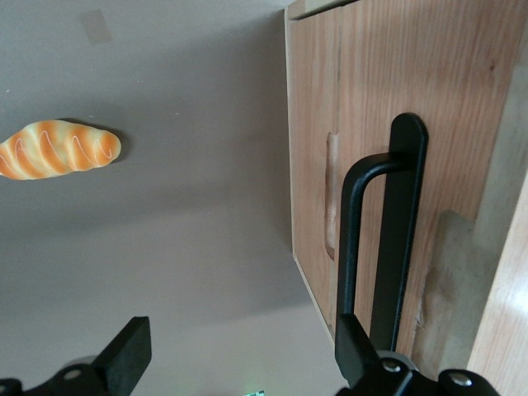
**Question:** Find: distance between gripper tips and the shut drawer at 396,99. Report lengths in centimetres.
**Answer:** 13.4 centimeters in a straight line.

